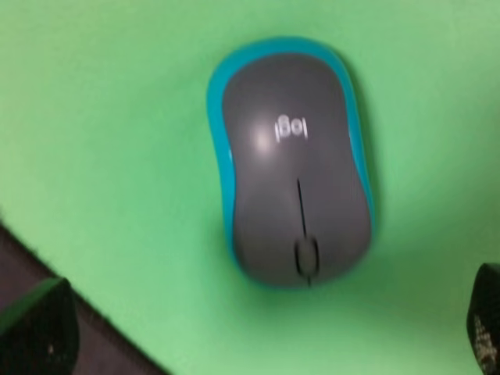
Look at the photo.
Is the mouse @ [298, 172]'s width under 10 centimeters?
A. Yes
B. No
A.
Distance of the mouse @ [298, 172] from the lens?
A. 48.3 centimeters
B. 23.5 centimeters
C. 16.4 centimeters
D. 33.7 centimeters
C.
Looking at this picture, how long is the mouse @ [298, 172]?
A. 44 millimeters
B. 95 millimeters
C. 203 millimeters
B.
